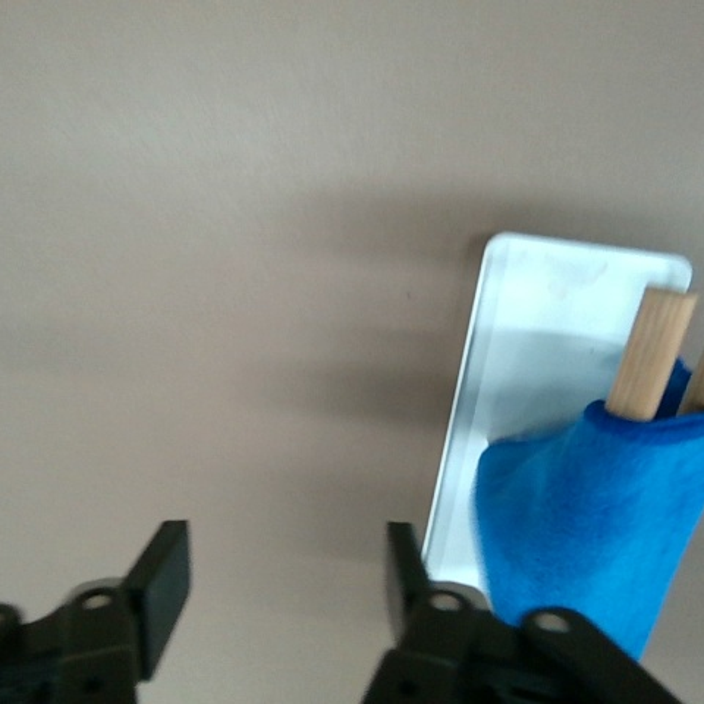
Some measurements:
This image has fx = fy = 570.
(1) I need the approach-axis distance from the fingertips to the towel @ (588, 509). [millimeters] Leave out the unit.
Solution: 51
(2) Gripper needs to go left or right to reach the towel @ (588, 509)?
Solution: right
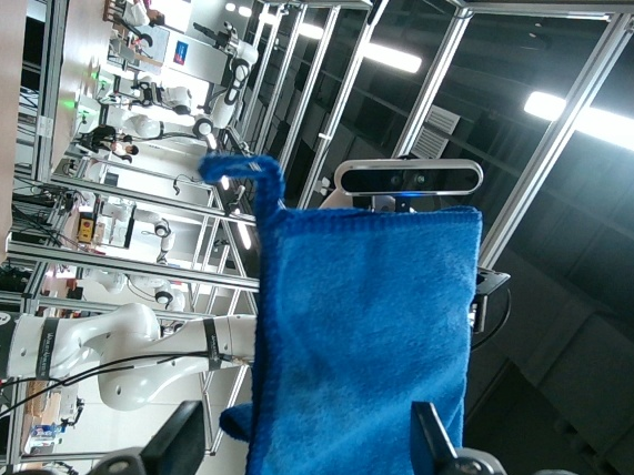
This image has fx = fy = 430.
(3) I need the approach-axis distance from the fingertips to the towel @ (366, 293). [millimeters] Leave out the unit.
Solution: 15
(4) Gripper needs to go left or right to reach the towel @ (366, 293)?
Solution: right
